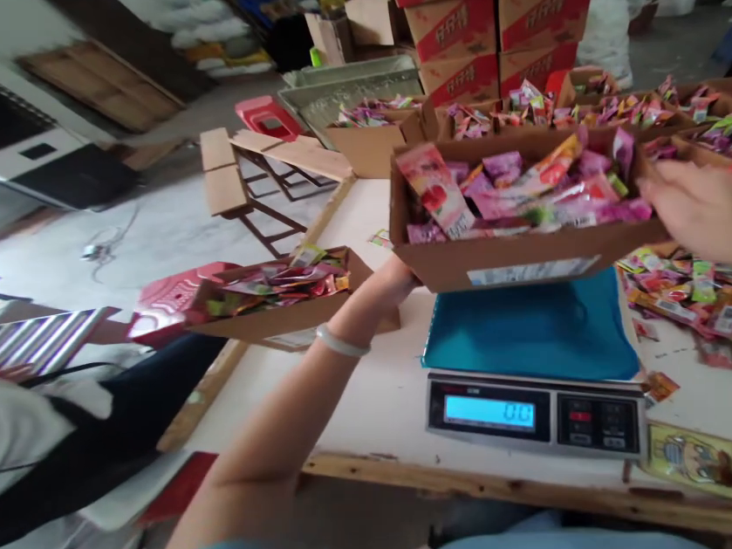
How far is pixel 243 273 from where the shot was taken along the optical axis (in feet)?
1.728

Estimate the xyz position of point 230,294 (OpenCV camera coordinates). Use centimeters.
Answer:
(-18.8, 3.7, 51.4)

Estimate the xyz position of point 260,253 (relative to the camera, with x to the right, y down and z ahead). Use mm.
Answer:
(-588, -178, 1971)

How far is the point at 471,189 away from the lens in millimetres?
213

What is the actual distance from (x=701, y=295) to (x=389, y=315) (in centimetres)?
53.1

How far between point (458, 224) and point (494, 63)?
208.4 centimetres

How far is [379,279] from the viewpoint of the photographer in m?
0.288

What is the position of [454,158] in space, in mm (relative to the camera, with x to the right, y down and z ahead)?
(74, -137, 229)

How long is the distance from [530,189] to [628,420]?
0.369m

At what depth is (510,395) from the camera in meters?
0.331

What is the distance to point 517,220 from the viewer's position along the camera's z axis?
179 mm

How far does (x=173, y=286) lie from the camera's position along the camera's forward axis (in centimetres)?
120.3

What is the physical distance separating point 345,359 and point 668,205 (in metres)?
0.322

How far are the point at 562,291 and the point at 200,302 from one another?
529mm

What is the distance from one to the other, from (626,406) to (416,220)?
14.72 inches

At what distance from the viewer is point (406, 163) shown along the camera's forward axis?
7.06 inches

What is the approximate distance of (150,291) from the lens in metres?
1.217

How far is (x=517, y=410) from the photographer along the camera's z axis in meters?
0.328
